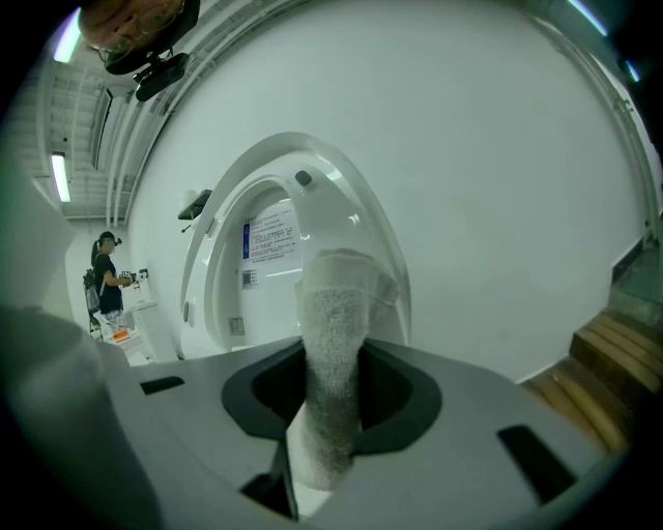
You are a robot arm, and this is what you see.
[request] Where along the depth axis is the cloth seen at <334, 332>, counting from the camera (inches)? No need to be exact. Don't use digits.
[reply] Three inches
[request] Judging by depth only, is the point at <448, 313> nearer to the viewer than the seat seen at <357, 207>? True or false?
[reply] False
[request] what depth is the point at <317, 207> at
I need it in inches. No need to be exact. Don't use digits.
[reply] Eight inches
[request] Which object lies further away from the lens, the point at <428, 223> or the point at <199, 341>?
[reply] The point at <428, 223>
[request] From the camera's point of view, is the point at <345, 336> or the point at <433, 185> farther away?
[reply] The point at <433, 185>
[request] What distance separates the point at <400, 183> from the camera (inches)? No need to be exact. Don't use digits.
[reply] Fourteen inches
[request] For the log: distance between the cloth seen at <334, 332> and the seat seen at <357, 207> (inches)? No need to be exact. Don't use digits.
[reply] Six inches
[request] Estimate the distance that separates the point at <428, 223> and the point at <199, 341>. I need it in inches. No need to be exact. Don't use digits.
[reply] Twenty-one inches
